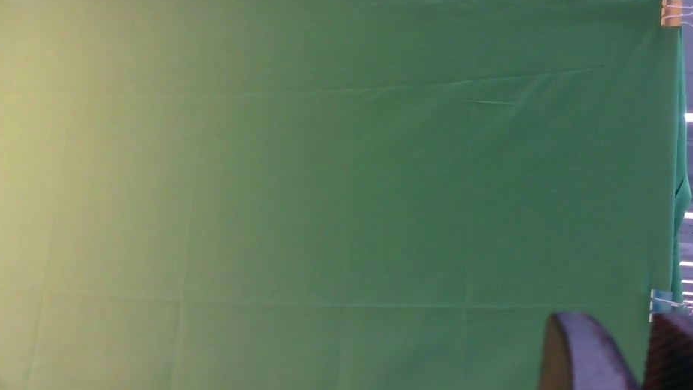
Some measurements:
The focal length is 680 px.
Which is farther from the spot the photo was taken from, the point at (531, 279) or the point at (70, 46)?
It's the point at (70, 46).
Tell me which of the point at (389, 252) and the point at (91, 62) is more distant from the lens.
The point at (91, 62) is the more distant one.
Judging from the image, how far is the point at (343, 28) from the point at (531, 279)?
roughly 37.0cm
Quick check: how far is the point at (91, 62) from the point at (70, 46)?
About 4.3cm apart.
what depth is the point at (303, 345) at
Estimated at 76.0cm.
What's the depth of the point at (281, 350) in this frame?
That's 76.5cm.
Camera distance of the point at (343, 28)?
I'd estimate 82.5cm.
